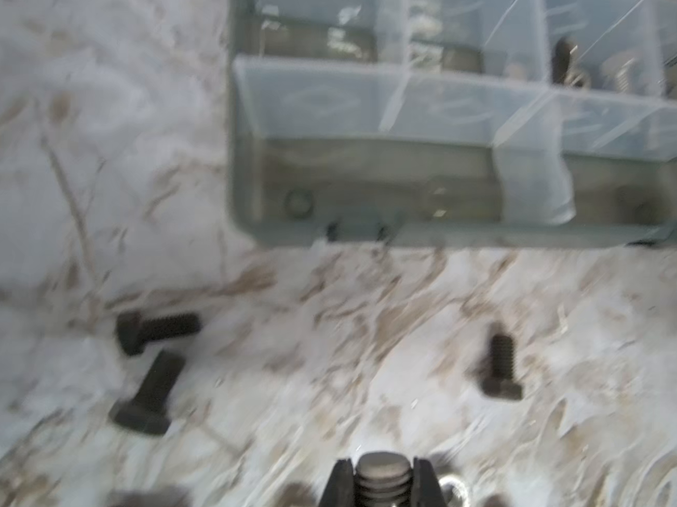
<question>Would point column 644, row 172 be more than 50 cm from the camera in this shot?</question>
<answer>no</answer>
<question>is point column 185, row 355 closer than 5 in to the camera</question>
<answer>no</answer>
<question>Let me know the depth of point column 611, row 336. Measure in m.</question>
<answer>Around 0.205 m.</answer>
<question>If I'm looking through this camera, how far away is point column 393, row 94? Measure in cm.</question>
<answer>Roughly 16.9 cm from the viewpoint.</answer>
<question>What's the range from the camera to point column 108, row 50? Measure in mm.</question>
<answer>I'd estimate 205 mm.</answer>
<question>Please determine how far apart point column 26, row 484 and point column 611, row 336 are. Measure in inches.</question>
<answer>That's roughly 12.6 in.</answer>
